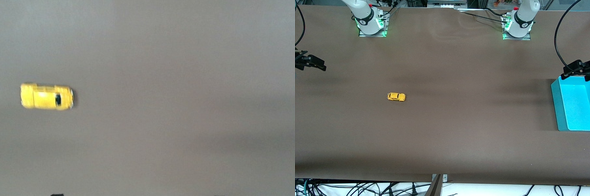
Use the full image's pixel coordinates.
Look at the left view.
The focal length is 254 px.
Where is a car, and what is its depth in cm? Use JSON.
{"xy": [46, 96], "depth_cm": 49.7}
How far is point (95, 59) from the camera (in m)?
0.51
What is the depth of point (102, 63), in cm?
50.9
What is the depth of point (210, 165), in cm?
55.5
